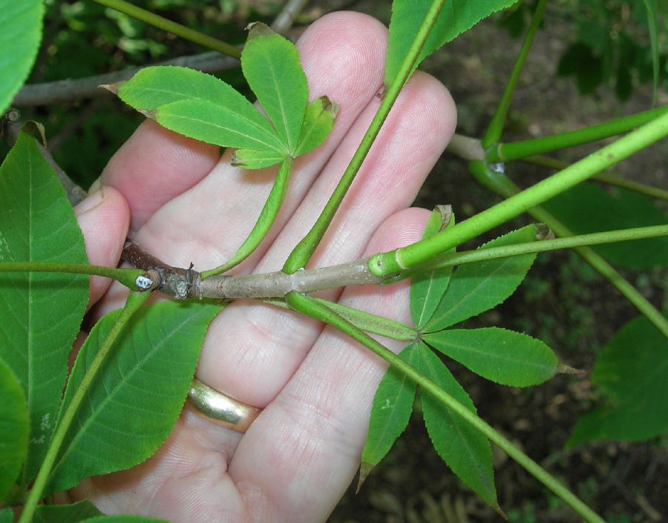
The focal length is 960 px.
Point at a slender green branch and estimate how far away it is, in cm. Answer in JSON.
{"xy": [361, 320], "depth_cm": 26.1}
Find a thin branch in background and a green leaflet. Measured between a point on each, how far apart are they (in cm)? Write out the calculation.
Thin branch in background: pixel (110, 78), depth: about 31.5 cm
Green leaflet: pixel (131, 390), depth: about 25.5 cm
Gap in the image plane: about 9.6 cm
Depth gap = 31.5 - 25.5 = 6.0 cm
Straight-line distance = sqrt(gap in the image plane^2 + depth gap^2) = sqrt(9.6^2 + 6.0^2) = 11.3 cm
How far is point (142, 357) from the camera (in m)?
0.259
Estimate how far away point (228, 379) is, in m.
0.310
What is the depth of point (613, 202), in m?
0.336
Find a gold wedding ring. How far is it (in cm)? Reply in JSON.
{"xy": [221, 407], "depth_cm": 30.7}
